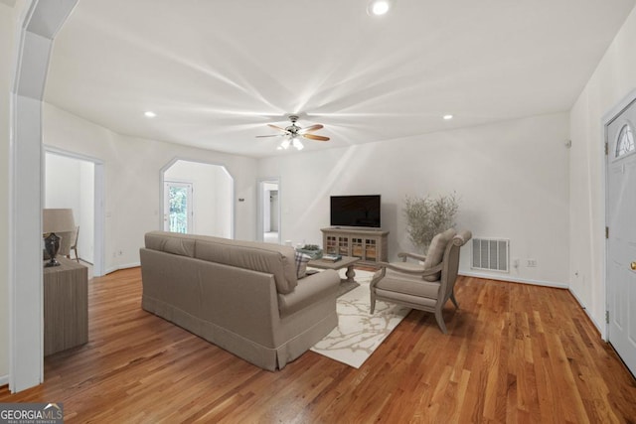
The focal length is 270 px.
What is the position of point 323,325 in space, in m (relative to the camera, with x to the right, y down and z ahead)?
(0.05, 1.08, 2.56)

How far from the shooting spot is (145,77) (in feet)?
9.49

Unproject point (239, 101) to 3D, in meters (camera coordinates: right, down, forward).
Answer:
(-1.02, -1.44, 3.52)

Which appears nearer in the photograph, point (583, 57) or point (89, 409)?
point (89, 409)

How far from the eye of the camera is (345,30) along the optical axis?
2.12 m

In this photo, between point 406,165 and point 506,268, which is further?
point 406,165

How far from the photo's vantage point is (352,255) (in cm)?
564

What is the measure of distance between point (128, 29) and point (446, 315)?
13.4 ft

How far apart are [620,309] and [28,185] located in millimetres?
4520

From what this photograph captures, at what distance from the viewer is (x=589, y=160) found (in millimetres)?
3004

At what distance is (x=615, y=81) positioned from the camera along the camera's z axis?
7.50ft

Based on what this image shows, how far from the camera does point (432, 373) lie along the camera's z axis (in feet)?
6.66

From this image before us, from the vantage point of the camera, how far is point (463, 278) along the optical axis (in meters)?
4.63

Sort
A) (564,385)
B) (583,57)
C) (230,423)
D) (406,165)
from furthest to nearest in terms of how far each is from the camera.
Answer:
(406,165)
(583,57)
(564,385)
(230,423)

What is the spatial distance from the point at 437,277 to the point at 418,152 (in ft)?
10.4

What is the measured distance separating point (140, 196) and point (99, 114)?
1839 mm

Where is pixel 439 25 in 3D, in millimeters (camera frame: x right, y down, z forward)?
(928, -1424, 2057)

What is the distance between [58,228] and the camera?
2443mm

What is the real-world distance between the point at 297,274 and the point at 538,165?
4233mm

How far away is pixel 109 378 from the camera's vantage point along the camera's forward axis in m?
1.99

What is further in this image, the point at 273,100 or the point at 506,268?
the point at 506,268

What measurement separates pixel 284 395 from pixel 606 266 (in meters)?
3.04

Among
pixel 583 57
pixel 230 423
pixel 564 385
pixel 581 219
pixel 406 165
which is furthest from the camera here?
pixel 406 165
